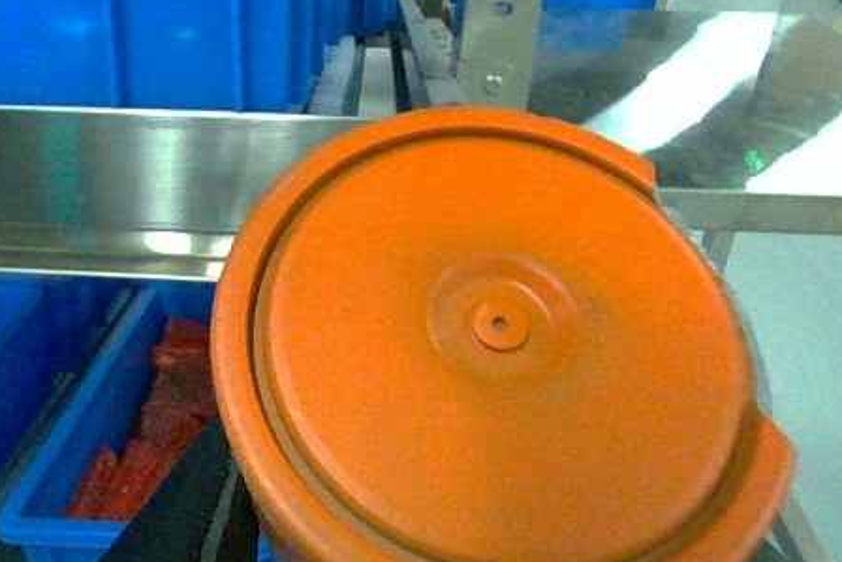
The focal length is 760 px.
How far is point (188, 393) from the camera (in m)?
0.96
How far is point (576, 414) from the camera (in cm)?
6.2
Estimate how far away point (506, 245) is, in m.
0.07
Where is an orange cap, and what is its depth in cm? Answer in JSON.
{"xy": [491, 373], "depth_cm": 6.3}
